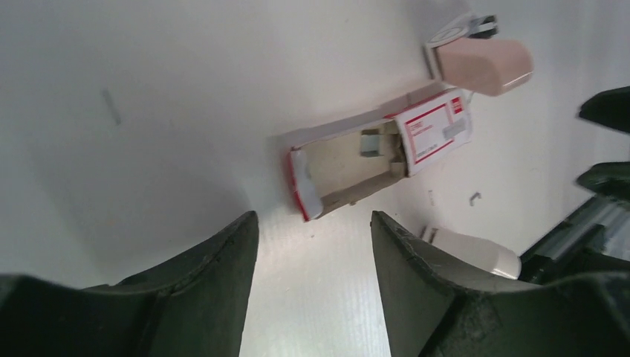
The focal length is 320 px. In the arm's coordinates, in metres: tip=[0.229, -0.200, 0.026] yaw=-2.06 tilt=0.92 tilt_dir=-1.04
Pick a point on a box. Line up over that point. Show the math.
Box: at (355, 154)
Going straight down, the gripper lands at: (293, 211)
Error right in the picture ~ 0.042 m
Error up in the picture ~ 0.027 m
Picture right, in the arm's axes = (cos(yaw), sin(yaw)) = (cos(-2.06), sin(-2.06)) = (-0.470, -0.883)
Picture up, in the arm's axes = (-sin(yaw), cos(yaw)) = (0.883, -0.470)
Move = error right * picture right + error up * picture up = 0.042 * (-0.470, -0.883) + 0.027 * (0.883, -0.470) = (0.004, -0.050) m
New position = tip + move = (0.229, -0.200) + (0.004, -0.050) = (0.233, -0.250) m
Length of the move = sqrt(0.004**2 + (-0.050)**2) = 0.050 m
Lined up before the move (within 0.02 m)? 0.050 >= 0.02, so no
